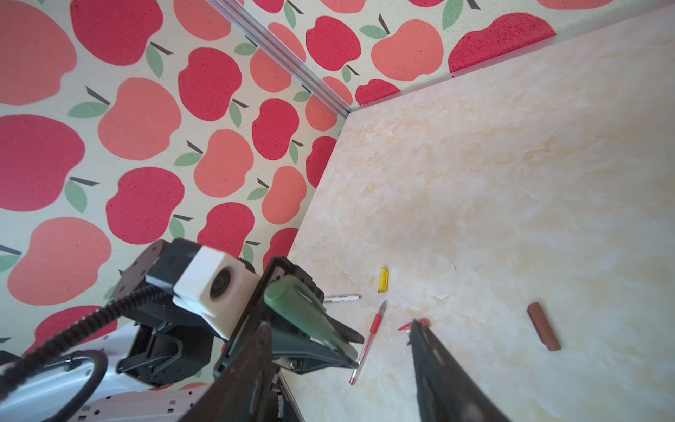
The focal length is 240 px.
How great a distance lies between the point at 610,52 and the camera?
0.31 m

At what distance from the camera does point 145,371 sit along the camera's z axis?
0.22 meters

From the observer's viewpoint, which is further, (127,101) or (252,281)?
(127,101)

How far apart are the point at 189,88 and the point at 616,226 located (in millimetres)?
835

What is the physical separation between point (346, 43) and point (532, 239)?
577 mm

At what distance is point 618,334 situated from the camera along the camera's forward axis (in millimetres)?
214

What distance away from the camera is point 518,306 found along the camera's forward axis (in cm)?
27.4

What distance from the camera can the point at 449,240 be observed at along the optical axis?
14.52 inches

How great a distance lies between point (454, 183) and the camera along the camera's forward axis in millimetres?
401

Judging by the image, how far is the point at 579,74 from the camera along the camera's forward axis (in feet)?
1.06

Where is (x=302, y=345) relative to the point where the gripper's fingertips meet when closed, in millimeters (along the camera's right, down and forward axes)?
(-26, 39, 65)

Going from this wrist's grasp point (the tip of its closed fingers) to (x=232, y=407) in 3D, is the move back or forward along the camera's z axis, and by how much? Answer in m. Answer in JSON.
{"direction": "back", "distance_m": 0.029}

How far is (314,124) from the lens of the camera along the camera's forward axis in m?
0.83

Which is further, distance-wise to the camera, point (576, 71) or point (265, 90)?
point (265, 90)

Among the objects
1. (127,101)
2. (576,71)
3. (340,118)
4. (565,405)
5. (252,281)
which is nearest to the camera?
(252,281)

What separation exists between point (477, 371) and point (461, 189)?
23.7 centimetres

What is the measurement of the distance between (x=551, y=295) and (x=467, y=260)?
96 millimetres

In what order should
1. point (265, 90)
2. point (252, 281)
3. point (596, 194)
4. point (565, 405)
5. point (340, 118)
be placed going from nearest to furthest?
point (252, 281) < point (565, 405) < point (596, 194) < point (265, 90) < point (340, 118)

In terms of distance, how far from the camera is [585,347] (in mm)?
225

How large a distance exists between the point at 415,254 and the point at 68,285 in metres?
0.76

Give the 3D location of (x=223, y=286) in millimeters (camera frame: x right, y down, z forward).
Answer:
(-66, 44, 135)

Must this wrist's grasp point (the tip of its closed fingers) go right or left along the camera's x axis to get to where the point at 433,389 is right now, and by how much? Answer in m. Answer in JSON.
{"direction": "right", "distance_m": 0.031}

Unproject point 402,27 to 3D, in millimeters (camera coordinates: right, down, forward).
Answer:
(136, -353, 508)

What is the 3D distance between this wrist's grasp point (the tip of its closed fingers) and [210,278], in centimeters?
7.4

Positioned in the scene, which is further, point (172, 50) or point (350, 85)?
point (350, 85)

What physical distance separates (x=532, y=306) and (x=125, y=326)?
1.475 ft

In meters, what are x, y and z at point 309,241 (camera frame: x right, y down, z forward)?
(-0.086, 0.102, 0.687)
